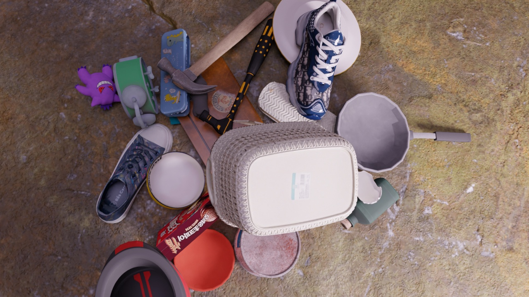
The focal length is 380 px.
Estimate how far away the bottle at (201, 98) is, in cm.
83.8
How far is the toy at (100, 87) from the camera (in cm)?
82.7
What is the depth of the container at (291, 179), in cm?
63.8
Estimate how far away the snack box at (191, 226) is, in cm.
73.3
